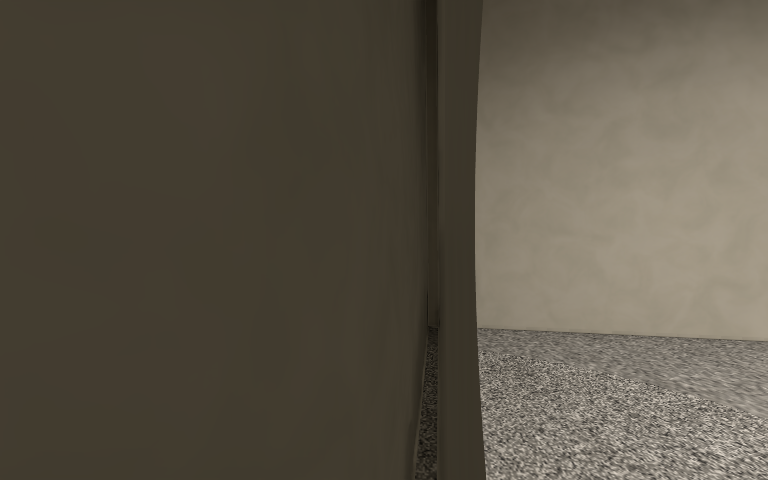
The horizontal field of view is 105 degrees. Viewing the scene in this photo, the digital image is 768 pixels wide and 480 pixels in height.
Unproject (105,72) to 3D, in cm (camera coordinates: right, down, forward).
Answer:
(-12.6, -7.6, 13.4)

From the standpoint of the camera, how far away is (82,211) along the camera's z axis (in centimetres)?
12.5

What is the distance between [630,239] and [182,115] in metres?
4.137

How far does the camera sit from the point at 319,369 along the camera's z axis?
1.210 feet

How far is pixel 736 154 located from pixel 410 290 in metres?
3.903

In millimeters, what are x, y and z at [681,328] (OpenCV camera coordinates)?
(3201, 952, 3177)

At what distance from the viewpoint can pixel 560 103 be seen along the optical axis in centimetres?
326.2

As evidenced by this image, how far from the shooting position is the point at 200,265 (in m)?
0.186

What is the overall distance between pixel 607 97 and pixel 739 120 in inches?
48.84

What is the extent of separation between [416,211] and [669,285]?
3.157 meters

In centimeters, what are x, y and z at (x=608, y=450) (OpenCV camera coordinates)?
(126.1, 118.2, 165.8)

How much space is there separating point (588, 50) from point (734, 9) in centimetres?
132.3

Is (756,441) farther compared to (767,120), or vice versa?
(767,120)

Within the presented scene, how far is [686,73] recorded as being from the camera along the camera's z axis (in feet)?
9.957

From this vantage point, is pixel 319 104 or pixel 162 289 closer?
pixel 162 289

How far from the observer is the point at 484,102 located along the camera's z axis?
3404mm

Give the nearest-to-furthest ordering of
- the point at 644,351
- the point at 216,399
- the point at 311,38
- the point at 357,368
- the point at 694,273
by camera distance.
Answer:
the point at 216,399 → the point at 311,38 → the point at 357,368 → the point at 644,351 → the point at 694,273

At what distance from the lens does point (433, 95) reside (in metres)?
3.502

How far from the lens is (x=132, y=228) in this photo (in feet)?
0.475

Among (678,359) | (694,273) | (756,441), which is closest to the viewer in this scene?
(756,441)

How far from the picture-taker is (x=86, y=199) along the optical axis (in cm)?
12.6

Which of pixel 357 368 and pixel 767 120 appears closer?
pixel 357 368

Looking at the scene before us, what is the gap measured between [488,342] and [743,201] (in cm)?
295.3
